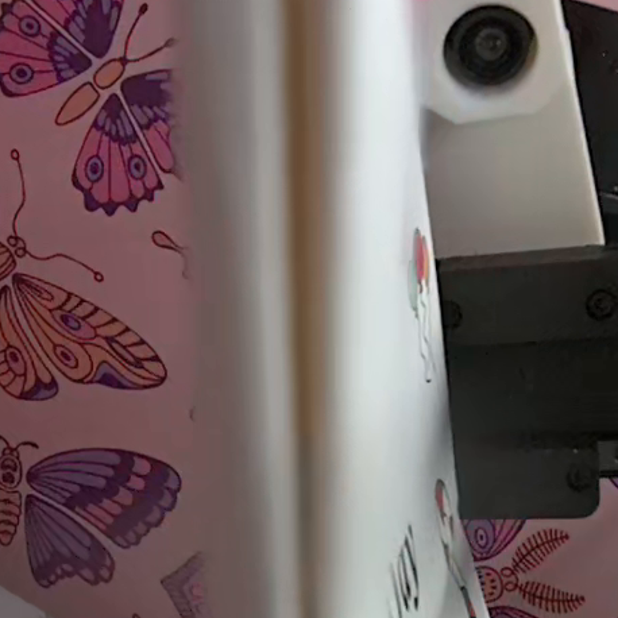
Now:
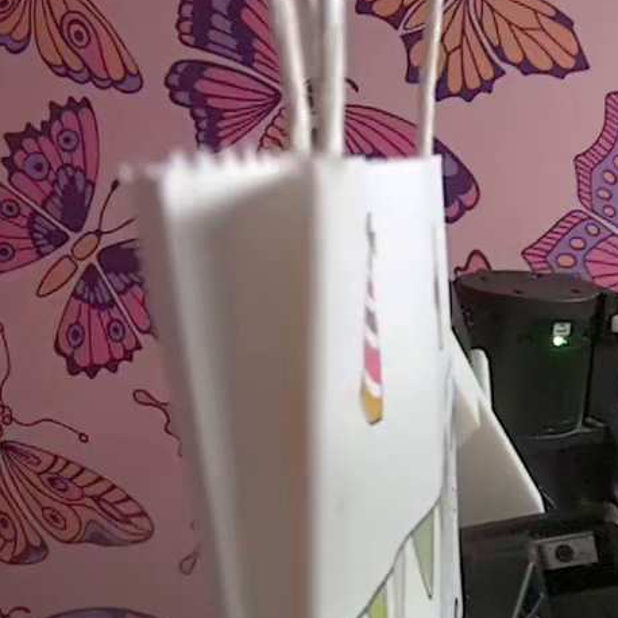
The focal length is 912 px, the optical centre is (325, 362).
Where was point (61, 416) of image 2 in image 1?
[76, 252]
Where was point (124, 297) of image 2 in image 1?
[147, 132]
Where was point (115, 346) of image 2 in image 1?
[135, 183]
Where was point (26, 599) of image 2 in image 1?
[34, 435]
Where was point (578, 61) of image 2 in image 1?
out of view
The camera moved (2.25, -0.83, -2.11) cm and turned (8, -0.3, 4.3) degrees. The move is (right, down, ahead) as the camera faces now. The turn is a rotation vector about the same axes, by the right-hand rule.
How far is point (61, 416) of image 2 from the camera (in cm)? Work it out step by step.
Same point in image 1: (76, 252)
Lens distortion: small, but non-square pixels can throw off triangulation
Estimated depth ≈ 80.3 cm
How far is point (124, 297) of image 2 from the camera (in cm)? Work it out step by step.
Same point in image 1: (147, 132)
Lens distortion: small, but non-square pixels can throw off triangulation
Estimated depth ≈ 78.9 cm
